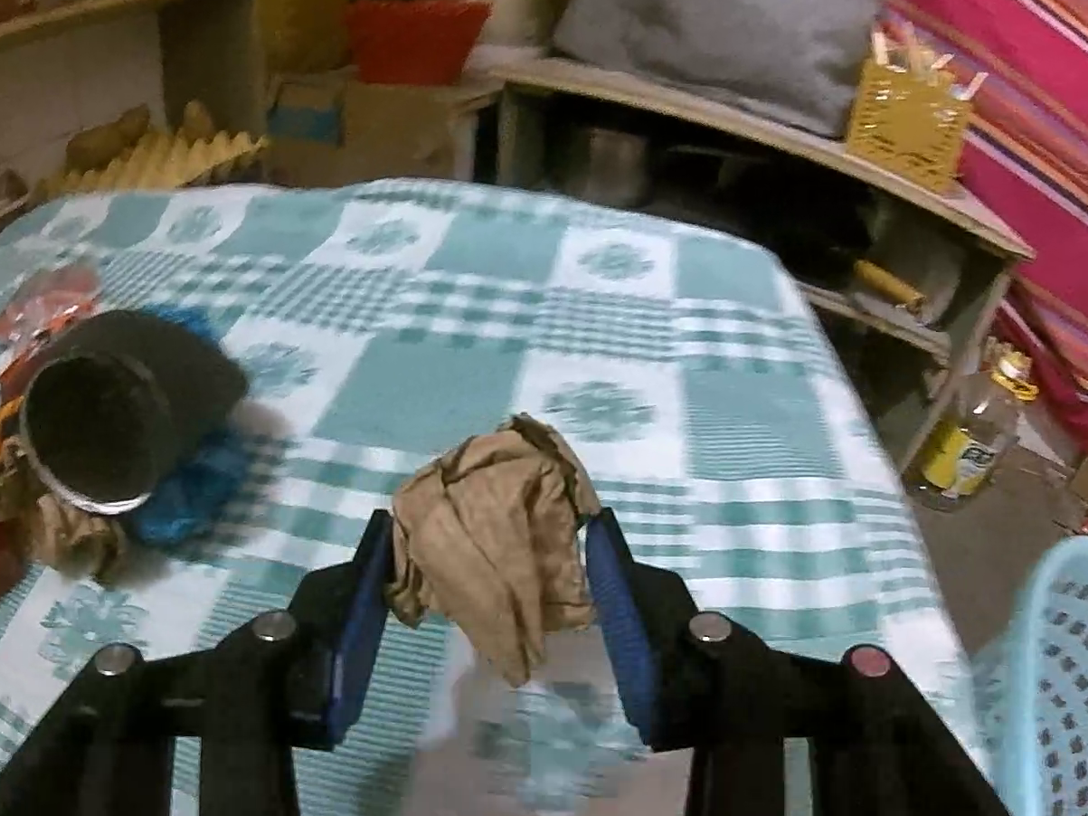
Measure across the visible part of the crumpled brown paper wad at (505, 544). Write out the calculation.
True size ≈ 4.2 cm
Edge pixels: (432, 613), (586, 471)
Size in pixels = √((586 - 432)² + (613 - 471)²) = 209 px
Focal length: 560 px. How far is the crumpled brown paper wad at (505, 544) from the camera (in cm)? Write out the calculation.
Depth = focal length × true size / size in pixels = 560 × 4.2 / 209 = 11.3 cm
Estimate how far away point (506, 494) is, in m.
0.11
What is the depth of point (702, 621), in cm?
7.3
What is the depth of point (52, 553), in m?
0.14
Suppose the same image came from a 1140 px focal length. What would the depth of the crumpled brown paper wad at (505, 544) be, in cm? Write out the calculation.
Depth = focal length × true size / size in pixels = 1140 × 4.2 / 209 = 22.9 cm
